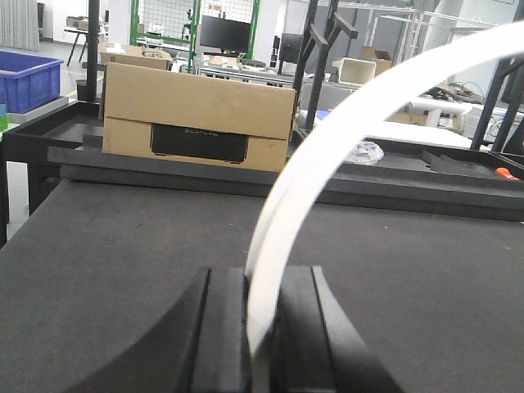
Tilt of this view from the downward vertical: 68°
